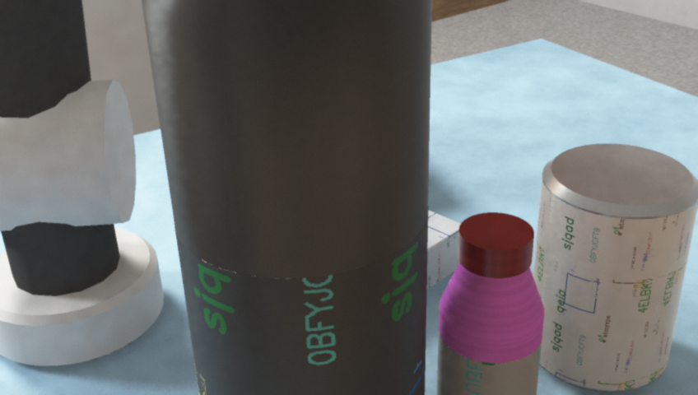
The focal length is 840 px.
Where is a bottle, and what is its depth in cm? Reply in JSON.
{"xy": [490, 311], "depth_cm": 33.7}
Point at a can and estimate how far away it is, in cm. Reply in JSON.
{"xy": [611, 262], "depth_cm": 39.2}
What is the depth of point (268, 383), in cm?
27.7
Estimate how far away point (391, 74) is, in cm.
23.7
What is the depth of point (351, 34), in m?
0.224
